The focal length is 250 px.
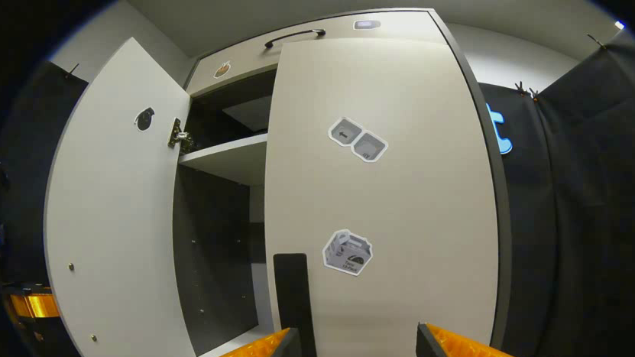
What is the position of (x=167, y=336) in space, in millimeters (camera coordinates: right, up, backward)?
(-282, -285, -275)

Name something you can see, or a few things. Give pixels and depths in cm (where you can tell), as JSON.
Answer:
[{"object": "black handle", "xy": [296, 34]}, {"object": "shelf", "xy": [225, 157], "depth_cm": 44.0}]

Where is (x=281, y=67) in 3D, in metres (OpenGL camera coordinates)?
(-0.058, 0.188, -0.323)

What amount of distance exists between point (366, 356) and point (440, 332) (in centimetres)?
14.5

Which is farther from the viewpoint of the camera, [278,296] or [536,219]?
[536,219]

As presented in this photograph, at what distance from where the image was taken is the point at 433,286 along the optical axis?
0.645ft

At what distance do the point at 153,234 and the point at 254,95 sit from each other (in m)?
0.366

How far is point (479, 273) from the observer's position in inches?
7.47

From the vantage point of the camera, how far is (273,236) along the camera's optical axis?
24.4 cm

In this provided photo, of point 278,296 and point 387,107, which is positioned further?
point 387,107

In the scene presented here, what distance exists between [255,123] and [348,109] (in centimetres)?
44.3

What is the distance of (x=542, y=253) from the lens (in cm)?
62.4

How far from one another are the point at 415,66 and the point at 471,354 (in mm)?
347

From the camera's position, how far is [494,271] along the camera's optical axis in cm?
18.6

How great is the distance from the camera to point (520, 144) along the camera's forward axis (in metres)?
0.785

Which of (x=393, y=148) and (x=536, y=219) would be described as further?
(x=536, y=219)

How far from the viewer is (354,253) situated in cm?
22.2

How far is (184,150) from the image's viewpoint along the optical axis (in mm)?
439
